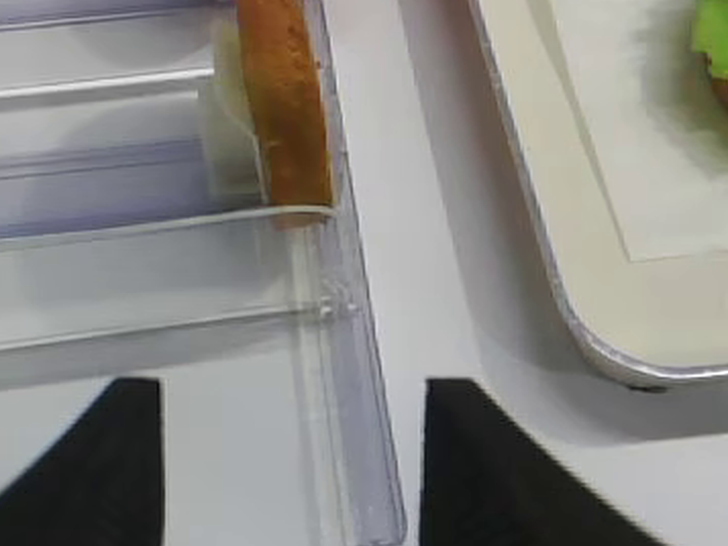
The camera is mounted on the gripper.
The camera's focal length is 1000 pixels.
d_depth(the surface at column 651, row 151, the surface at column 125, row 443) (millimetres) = 292
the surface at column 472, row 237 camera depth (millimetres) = 375
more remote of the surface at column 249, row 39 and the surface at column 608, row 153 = surface at column 608, row 153
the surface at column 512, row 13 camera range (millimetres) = 410
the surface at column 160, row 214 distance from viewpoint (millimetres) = 374
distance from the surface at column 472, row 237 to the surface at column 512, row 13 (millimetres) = 102
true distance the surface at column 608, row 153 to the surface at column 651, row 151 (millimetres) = 16
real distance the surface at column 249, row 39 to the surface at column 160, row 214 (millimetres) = 104
